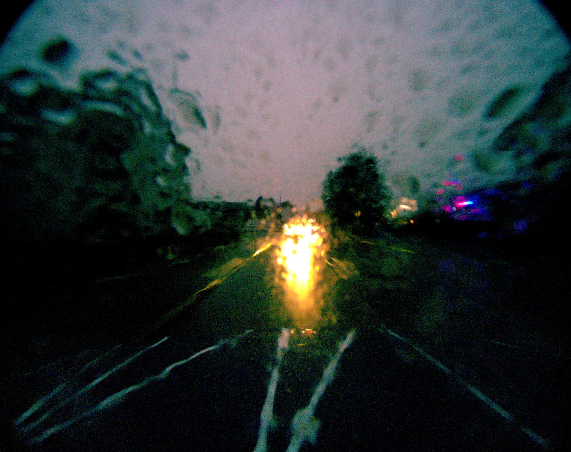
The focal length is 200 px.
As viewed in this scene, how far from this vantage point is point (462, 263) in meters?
8.75

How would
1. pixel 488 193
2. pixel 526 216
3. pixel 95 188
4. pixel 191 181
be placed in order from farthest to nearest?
1. pixel 488 193
2. pixel 526 216
3. pixel 95 188
4. pixel 191 181

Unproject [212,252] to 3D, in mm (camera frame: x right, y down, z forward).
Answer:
(-4266, 1414, 11594)

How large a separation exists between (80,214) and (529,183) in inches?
1003

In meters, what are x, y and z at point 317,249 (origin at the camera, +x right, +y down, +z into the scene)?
(2.12, 1.43, 13.65)

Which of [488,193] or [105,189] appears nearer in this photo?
[105,189]

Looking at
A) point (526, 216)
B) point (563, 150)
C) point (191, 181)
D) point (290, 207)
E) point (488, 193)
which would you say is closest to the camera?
point (191, 181)

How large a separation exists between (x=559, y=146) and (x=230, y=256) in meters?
20.5

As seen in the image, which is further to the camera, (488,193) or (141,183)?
(488,193)

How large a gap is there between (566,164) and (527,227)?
399 centimetres

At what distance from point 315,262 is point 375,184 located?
34.8 meters

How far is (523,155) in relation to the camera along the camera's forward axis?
13923 mm

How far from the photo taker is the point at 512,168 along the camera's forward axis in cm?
1441

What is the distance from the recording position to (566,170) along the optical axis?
11.7 metres

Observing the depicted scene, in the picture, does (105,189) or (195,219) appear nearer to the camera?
(105,189)

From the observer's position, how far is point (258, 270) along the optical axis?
7699 mm

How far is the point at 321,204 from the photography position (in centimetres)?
5036

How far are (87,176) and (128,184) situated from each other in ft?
7.98

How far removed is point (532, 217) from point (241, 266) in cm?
1912

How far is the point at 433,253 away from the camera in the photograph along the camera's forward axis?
37.3ft

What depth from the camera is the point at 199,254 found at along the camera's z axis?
10.0 metres

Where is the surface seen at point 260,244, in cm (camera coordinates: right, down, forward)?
(-220, 137, 1727)

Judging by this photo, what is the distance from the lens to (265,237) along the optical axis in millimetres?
26889
